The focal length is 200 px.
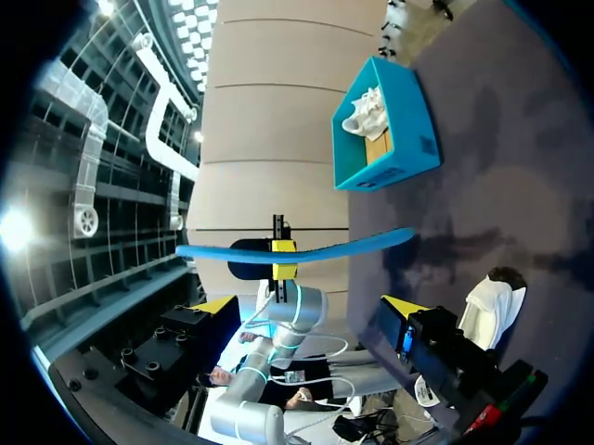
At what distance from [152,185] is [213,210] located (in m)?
4.17

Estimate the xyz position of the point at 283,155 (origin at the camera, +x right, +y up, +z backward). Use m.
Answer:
(-0.260, 0.713, -1.808)

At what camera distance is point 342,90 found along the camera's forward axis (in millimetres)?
1604

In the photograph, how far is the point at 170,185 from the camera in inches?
168.89

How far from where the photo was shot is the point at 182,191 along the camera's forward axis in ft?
16.76

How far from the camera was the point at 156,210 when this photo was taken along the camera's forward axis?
4301 millimetres

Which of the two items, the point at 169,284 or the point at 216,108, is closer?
the point at 216,108

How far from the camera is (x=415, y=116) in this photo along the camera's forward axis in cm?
34.3

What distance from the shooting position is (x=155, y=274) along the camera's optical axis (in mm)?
4255

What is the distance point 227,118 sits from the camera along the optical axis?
1541mm

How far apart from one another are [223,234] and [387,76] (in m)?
1.53

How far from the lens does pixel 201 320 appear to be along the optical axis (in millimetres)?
68

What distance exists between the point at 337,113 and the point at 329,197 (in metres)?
1.17

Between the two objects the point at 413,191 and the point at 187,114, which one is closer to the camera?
the point at 413,191

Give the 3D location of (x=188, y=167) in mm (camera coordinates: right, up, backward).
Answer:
(-3496, 1756, -4660)

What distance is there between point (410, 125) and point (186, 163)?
5822 mm

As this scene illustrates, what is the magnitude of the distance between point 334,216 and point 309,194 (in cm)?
30.6

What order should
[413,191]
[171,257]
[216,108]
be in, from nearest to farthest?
[413,191]
[216,108]
[171,257]

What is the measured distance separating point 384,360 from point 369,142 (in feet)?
2.66

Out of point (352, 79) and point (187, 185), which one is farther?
point (187, 185)

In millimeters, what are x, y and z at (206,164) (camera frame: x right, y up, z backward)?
(-1027, 631, -1671)

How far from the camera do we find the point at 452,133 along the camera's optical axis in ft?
0.99

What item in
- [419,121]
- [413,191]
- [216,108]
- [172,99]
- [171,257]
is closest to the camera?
[419,121]
